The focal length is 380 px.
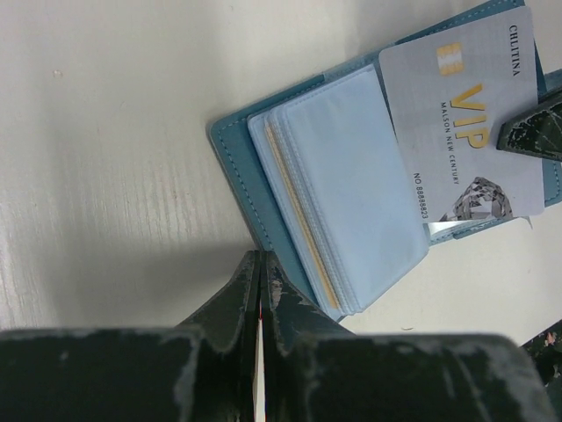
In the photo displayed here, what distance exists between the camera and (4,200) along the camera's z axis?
10.7cm

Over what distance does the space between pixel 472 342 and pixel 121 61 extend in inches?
5.06

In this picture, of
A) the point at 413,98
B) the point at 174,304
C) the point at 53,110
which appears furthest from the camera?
the point at 413,98

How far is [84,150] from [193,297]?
64 mm

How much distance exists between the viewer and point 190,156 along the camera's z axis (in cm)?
13.7

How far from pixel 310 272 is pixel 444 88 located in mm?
94

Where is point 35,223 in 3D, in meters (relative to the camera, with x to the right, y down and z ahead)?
(-0.075, 0.004, 0.112)

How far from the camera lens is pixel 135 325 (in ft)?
0.425

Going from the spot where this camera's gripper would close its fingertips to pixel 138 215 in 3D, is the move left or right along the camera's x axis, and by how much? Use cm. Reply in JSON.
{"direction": "left", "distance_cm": 4.1}

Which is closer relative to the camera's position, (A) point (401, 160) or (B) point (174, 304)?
(B) point (174, 304)

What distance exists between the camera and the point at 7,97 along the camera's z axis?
0.106 metres

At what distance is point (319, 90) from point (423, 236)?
3.40 inches

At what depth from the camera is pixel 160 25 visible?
128 mm

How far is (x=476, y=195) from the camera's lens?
0.563ft

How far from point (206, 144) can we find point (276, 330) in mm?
86

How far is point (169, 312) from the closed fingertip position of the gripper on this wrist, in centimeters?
4.0

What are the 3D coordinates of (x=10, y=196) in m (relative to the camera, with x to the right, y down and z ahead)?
(-0.080, -0.004, 0.108)

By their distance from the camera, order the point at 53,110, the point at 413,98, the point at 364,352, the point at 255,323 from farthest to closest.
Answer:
the point at 413,98 > the point at 53,110 > the point at 255,323 > the point at 364,352

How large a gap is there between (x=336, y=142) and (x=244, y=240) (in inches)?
2.08

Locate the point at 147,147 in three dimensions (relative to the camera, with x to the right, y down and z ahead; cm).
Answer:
(-4.6, -2.2, 12.8)

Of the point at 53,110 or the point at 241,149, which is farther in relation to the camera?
the point at 241,149

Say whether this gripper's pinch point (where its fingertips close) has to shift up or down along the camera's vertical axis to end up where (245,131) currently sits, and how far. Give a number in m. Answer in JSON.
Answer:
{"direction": "up", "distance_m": 0.049}

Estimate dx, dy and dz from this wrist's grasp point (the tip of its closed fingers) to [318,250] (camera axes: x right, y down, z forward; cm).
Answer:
(2.3, -0.3, 0.9)

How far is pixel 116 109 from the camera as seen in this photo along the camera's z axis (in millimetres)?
122

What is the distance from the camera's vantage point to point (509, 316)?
26.4 centimetres

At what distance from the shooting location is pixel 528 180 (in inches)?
6.39

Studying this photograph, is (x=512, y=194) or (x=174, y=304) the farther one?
(x=512, y=194)
